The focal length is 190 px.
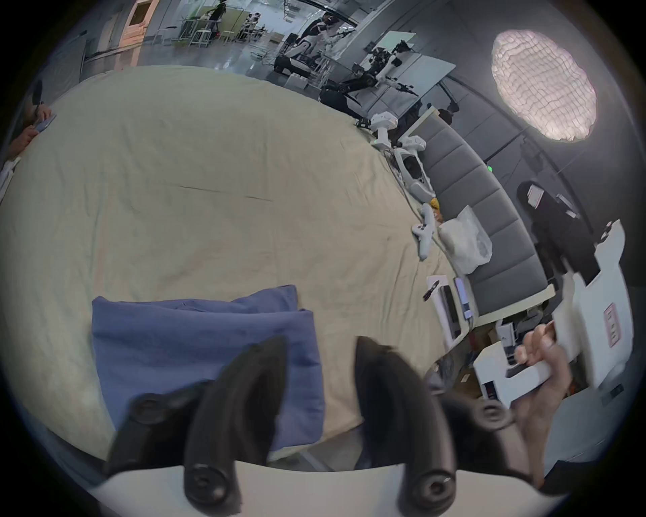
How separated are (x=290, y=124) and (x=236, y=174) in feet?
1.023

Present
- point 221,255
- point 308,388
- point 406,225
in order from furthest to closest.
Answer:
point 406,225
point 221,255
point 308,388

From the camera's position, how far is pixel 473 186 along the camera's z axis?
2.203 ft

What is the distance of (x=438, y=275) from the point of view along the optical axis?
522 millimetres

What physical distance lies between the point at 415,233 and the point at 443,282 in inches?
7.17

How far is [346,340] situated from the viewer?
0.853ft

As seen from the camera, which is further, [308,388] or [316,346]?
[316,346]

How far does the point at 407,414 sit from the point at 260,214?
0.944ft

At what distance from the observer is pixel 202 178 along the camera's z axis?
0.797 ft

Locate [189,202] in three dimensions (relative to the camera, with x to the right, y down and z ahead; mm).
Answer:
(-188, -79, 218)

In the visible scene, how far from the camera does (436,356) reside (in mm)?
358

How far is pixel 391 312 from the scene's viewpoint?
337 mm

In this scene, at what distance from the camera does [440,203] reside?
833 millimetres

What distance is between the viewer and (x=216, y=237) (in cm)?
22.4

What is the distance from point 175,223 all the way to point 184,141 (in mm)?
193

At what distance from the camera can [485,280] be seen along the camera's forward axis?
634 millimetres

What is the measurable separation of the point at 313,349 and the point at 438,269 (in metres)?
0.511

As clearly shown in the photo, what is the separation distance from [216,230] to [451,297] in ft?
2.027

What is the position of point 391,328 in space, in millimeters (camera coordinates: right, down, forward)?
(125, 126, 320)

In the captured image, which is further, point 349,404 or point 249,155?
point 249,155

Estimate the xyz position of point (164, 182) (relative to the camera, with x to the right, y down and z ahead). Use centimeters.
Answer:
(-23.7, -11.3, 20.3)

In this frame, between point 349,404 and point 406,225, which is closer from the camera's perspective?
point 349,404

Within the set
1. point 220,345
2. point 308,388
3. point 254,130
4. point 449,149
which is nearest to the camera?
point 220,345
